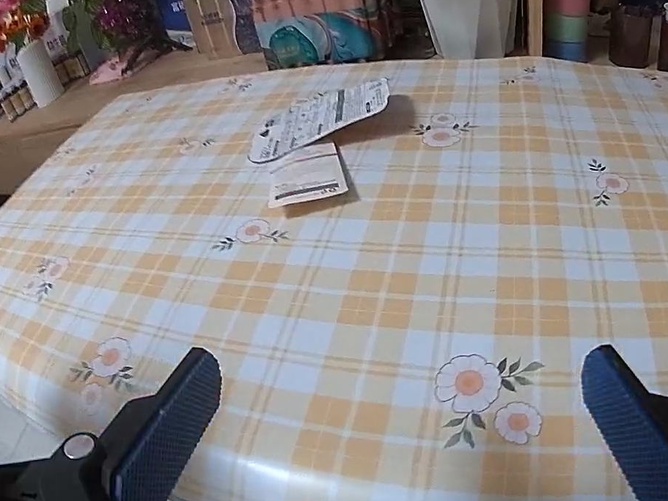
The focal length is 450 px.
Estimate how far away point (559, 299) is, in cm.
29.2
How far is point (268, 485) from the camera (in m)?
0.220
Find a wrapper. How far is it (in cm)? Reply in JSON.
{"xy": [322, 116], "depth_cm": 47.8}
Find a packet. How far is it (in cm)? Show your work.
Position in the image: (309, 183)
Edges: (270, 182), (344, 167)
Span in pixels = √((344 - 270)² + (182 - 167)²) = 76 px
True span ≈ 7.0 cm
Depth = focal length · true span / span in pixels = 450 · 7.0 / 76 = 41.4 cm
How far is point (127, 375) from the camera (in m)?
0.277
